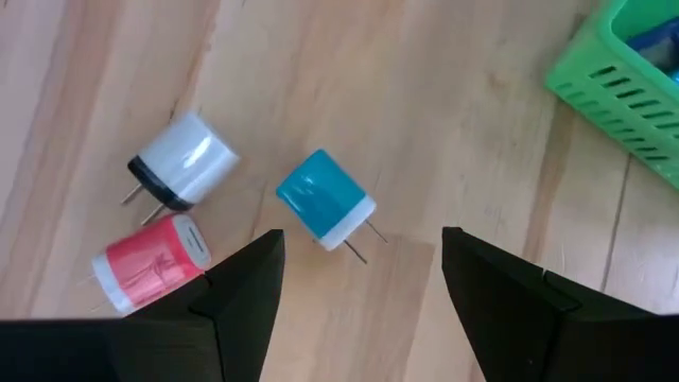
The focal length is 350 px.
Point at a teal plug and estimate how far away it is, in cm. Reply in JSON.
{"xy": [323, 202], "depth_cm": 14.3}
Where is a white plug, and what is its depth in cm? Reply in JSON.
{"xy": [183, 159], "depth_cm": 14.3}
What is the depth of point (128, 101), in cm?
17.1
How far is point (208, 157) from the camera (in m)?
0.15
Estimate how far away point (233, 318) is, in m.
0.07
